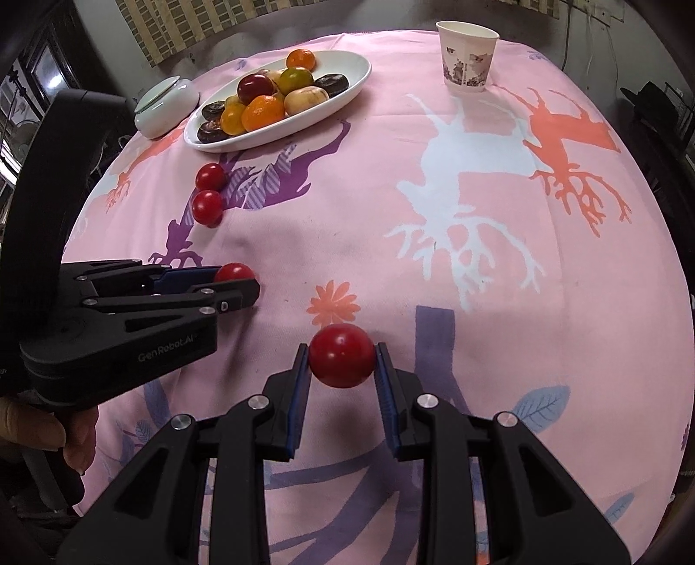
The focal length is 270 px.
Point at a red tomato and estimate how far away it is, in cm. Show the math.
Position in the image: (341, 352)
Opposite edges: (308, 355), (375, 355)
Apparent size = 375 − 308 = 67 px
True size ≈ 2.8 cm
Depth = focal length × true size ÷ apparent size = 270 × 2.8 ÷ 67 = 11.3 cm
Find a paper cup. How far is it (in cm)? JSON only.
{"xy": [459, 79], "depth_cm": 21.9}
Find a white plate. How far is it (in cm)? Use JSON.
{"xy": [353, 65], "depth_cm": 26.9}
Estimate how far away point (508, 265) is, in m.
0.15
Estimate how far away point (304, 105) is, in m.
0.22
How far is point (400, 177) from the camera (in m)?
0.19
